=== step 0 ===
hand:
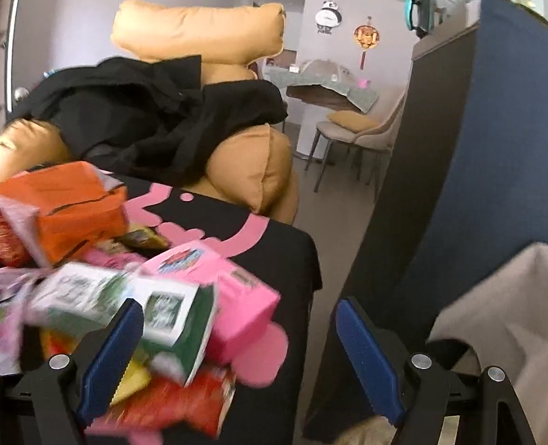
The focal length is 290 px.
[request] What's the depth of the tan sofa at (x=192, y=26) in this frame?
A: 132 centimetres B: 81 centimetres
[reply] B
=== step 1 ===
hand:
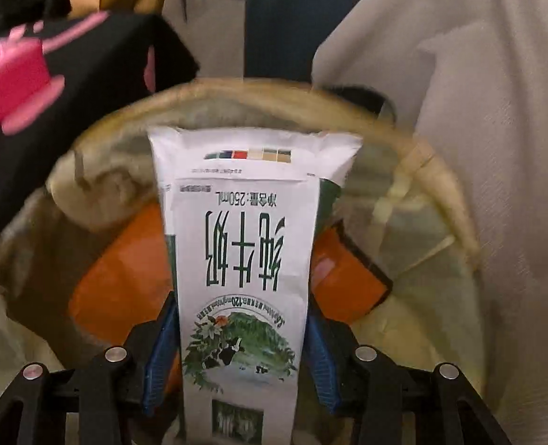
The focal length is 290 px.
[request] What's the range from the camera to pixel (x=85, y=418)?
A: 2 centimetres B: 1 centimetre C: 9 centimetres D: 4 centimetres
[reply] D
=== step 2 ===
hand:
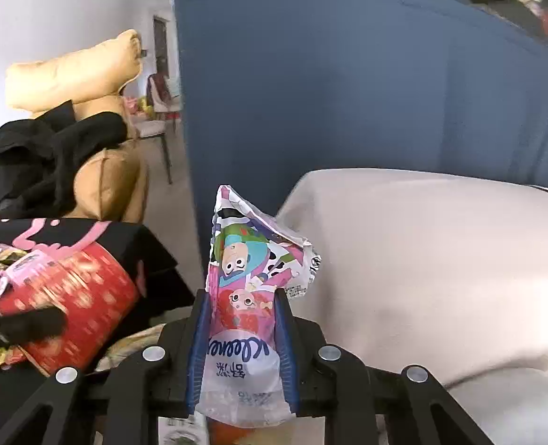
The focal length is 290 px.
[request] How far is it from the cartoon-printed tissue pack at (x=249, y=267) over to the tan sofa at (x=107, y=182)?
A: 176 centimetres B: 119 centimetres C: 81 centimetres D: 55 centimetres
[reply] D
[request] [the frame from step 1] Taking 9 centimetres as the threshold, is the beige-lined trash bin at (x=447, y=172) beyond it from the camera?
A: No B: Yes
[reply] B
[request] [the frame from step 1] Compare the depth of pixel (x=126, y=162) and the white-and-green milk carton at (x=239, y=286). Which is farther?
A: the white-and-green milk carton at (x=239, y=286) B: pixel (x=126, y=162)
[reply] B
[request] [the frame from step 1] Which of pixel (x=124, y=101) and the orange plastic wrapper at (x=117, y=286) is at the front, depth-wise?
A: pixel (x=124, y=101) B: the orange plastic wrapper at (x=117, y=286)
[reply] B
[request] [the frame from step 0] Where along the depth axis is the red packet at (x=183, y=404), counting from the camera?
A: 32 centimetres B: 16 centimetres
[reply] B
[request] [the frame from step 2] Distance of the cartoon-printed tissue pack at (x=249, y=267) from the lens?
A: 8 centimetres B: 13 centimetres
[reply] B
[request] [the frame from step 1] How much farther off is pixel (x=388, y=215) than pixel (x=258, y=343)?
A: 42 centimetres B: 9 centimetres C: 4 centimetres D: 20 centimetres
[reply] C
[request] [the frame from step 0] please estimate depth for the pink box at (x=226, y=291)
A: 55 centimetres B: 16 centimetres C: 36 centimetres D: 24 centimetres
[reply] D
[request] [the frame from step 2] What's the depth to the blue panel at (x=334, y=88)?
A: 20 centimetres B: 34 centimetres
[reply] B
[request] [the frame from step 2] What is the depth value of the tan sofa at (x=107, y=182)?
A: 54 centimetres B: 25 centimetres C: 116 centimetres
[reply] A
